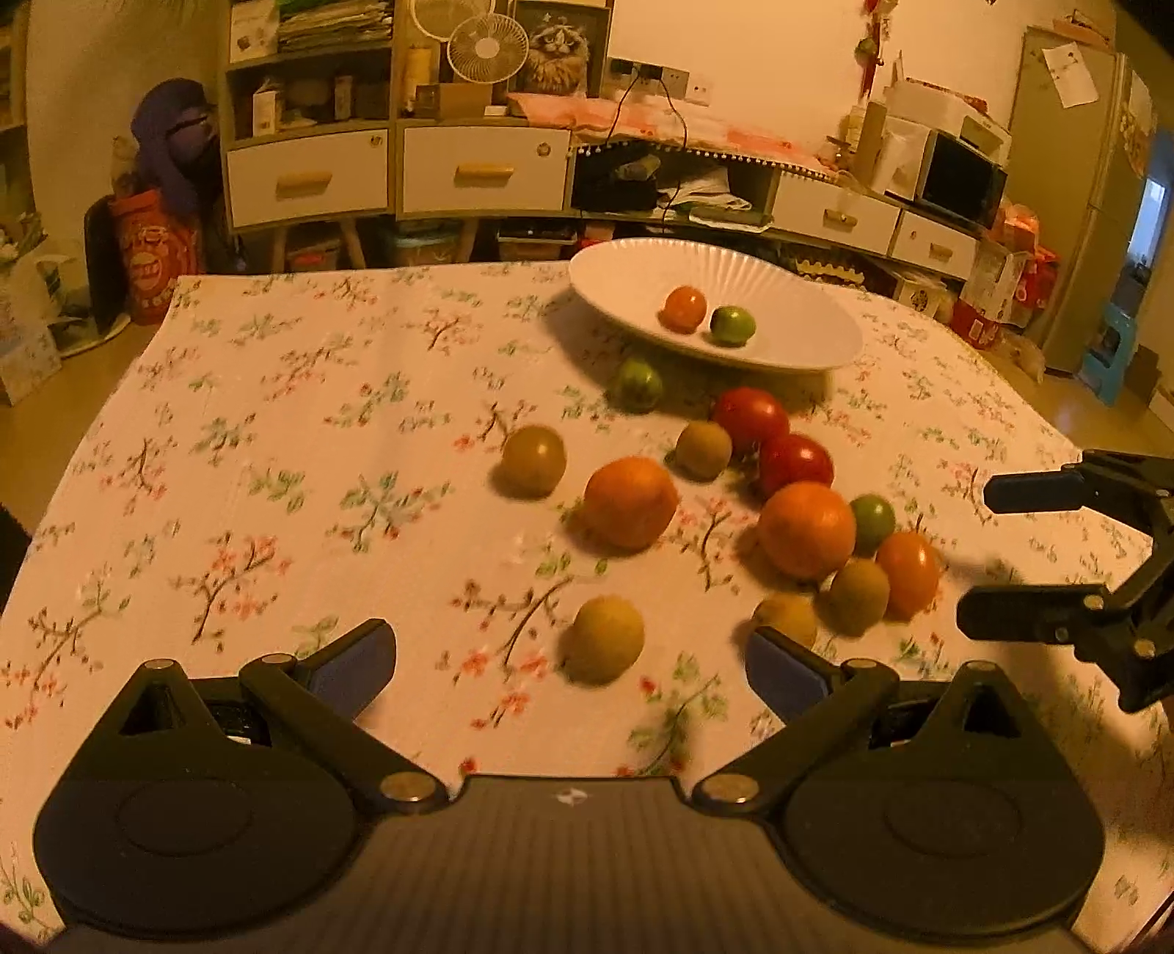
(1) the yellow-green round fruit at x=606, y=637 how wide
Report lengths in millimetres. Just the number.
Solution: 24
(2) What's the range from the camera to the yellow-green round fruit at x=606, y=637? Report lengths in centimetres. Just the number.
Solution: 17.0
